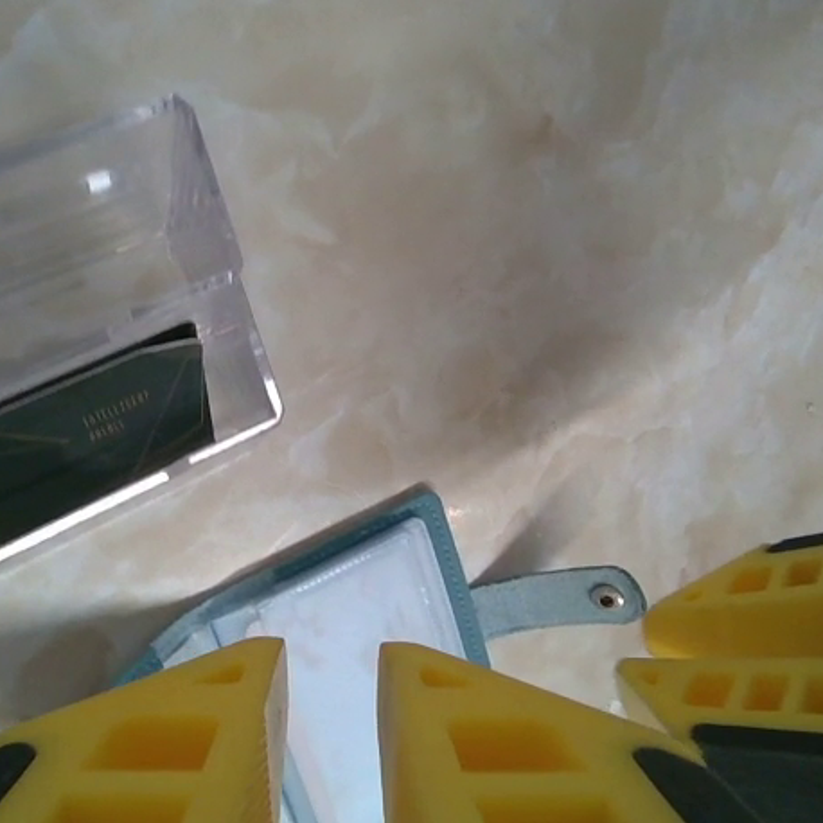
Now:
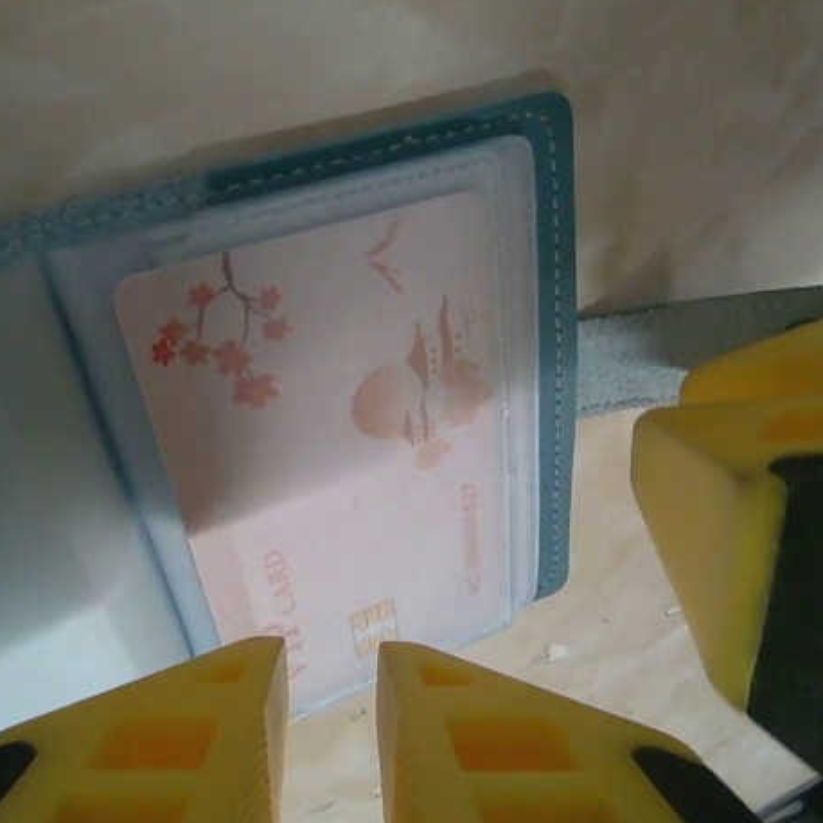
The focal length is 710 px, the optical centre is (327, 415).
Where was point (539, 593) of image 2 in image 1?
hidden
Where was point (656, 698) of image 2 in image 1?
hidden
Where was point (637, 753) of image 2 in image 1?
on the gripper
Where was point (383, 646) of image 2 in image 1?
on the gripper
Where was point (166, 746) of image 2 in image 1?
on the gripper
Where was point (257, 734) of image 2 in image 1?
on the gripper
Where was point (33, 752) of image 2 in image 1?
on the gripper
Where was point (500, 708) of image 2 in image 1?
on the gripper
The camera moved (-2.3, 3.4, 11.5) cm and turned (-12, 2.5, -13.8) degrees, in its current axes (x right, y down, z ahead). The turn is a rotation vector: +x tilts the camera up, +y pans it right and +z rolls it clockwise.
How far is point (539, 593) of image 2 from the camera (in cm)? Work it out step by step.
Same point in image 1: hidden, so can't triangulate
Depth ~ 15.3 cm
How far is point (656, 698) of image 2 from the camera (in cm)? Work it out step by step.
Same point in image 1: hidden, so can't triangulate
Depth ~ 20.6 cm
